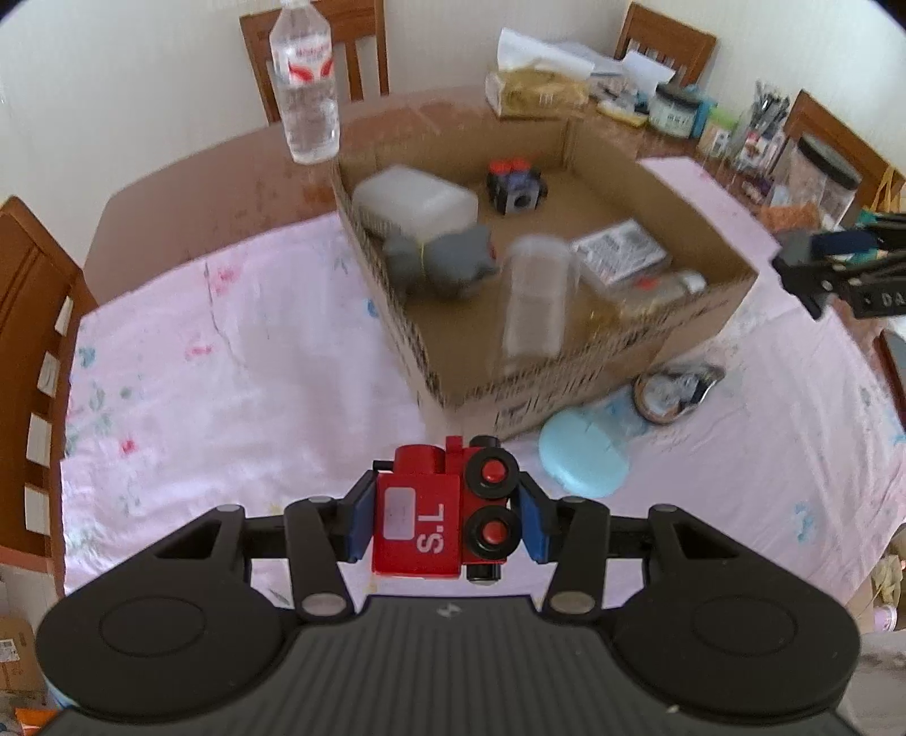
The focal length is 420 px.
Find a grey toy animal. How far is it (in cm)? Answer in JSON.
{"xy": [451, 266], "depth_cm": 25.2}
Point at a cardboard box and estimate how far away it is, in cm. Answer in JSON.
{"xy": [445, 343], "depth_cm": 27.8}
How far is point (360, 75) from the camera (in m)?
0.946
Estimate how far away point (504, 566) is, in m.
0.215
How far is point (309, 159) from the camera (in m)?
0.424
